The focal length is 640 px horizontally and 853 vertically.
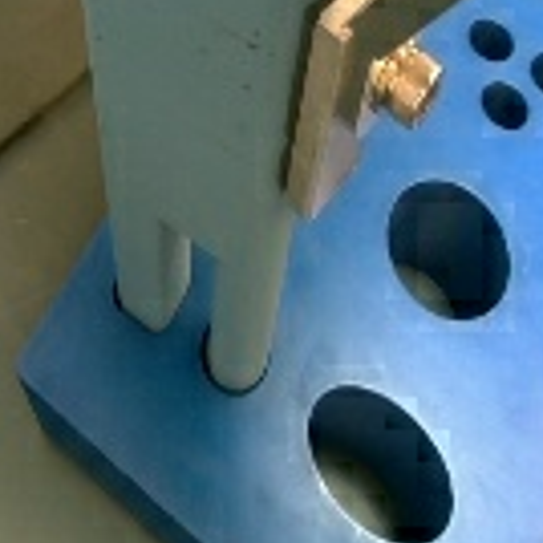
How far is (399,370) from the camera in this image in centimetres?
21.1

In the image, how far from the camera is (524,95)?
0.261 metres

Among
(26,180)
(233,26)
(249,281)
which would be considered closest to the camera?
(233,26)

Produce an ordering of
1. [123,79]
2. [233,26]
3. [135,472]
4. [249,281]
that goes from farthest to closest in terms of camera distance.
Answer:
[135,472]
[249,281]
[123,79]
[233,26]

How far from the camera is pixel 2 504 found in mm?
226

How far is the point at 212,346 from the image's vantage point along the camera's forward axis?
0.191 m

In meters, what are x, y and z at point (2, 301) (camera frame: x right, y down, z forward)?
(-0.112, 0.010, 0.254)

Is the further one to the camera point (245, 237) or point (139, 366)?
point (139, 366)

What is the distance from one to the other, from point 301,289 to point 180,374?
0.047 m

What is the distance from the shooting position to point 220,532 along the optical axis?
0.186 metres

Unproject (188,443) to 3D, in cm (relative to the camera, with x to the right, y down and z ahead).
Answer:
(-2.6, 3.9, 19.4)

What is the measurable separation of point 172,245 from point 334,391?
6.5 cm

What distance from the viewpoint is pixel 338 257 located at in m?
0.224

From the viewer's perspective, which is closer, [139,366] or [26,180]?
[139,366]

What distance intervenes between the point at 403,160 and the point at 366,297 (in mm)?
47

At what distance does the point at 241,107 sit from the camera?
4.78 inches

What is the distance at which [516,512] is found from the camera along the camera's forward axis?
200mm

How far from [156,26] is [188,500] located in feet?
0.361

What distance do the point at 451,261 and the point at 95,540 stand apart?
6.24 inches

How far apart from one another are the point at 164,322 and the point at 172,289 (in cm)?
1.2

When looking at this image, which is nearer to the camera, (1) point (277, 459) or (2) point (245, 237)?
(2) point (245, 237)

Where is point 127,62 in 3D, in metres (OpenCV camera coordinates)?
(-0.031, -0.033, 0.131)

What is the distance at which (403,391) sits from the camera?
0.209 meters
